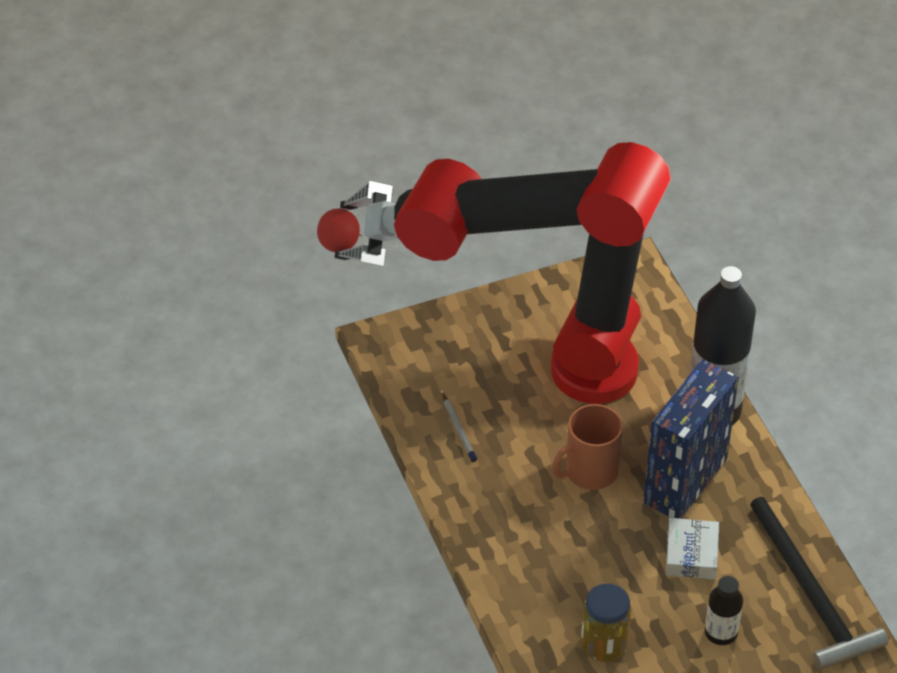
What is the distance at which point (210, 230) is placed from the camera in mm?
5615

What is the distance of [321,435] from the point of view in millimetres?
5249

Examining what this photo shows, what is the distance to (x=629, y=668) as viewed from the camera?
12.531 feet

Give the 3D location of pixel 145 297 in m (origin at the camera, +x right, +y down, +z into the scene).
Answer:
(-0.630, -0.080, 5.487)

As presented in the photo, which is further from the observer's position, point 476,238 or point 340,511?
point 476,238

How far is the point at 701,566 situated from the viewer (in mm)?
3904

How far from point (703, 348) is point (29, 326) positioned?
190.9 cm

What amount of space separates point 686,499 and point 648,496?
6.0cm

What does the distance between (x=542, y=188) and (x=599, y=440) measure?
1.433 feet

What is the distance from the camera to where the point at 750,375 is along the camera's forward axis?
17.591ft

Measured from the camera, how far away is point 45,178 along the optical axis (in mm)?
5713

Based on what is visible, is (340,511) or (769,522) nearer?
(769,522)

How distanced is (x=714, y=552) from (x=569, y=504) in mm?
240

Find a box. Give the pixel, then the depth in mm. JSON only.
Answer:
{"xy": [690, 440], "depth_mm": 3852}

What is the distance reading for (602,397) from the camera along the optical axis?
4.130m

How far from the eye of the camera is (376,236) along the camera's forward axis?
13.327 feet

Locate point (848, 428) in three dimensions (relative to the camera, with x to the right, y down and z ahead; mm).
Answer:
(799, 184, 5272)

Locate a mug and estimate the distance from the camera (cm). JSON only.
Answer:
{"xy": [591, 447], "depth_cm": 395.7}
